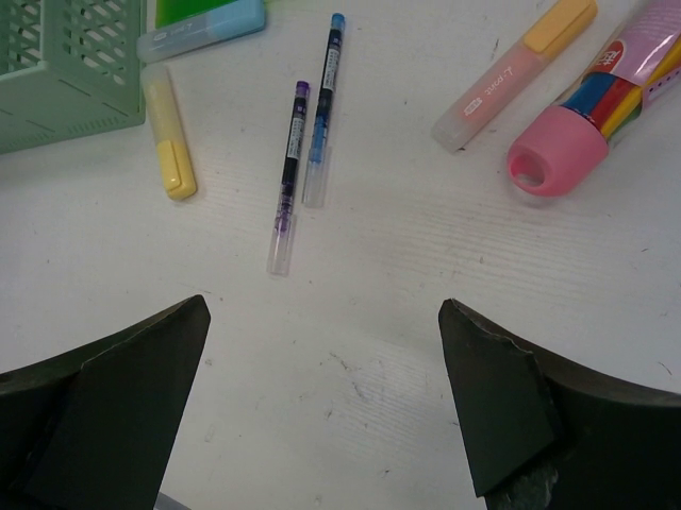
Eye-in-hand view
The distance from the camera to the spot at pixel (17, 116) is 331 millimetres.
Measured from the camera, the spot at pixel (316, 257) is 294 millimetres away.
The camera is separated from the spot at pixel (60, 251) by 369 millimetres.
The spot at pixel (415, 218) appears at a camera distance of 275 millimetres.
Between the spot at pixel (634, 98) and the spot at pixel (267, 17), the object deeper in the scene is the spot at pixel (267, 17).
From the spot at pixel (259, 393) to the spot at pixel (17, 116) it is 294 millimetres.
